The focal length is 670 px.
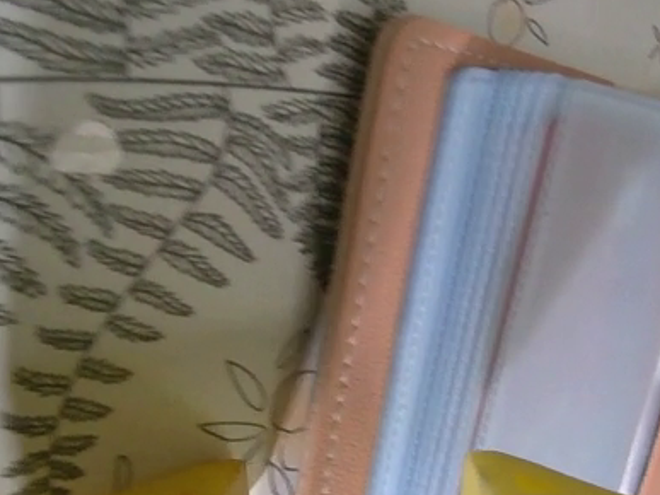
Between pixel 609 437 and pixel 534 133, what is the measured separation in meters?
0.071

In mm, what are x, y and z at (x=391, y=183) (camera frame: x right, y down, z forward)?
(8, -9, 90)

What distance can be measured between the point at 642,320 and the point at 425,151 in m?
0.063

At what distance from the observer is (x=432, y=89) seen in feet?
0.292

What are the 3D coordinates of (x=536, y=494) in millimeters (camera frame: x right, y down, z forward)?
(24, 29, 77)

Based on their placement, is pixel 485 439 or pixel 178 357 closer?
pixel 178 357

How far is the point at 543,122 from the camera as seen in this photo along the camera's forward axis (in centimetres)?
9.3

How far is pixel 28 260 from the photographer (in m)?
0.070

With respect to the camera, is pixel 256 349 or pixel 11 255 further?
pixel 256 349

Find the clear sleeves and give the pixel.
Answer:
(594, 296)

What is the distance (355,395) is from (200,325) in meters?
0.026

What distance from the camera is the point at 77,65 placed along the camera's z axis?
6.8cm

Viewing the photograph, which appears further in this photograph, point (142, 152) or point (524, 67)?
point (524, 67)

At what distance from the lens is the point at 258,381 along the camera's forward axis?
0.094m

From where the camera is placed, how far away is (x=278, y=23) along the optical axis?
80mm

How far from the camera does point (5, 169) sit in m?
0.067

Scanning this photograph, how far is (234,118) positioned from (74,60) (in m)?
0.020

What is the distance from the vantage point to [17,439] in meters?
0.075
